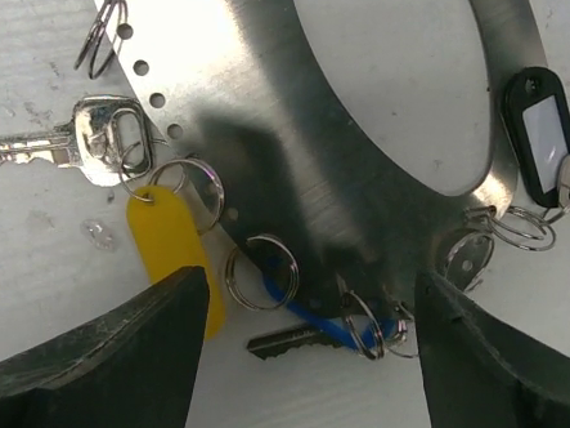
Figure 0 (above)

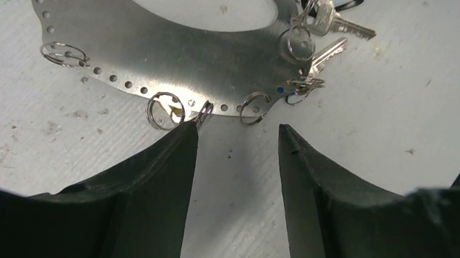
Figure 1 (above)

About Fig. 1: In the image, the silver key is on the right.
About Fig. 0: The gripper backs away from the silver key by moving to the right.
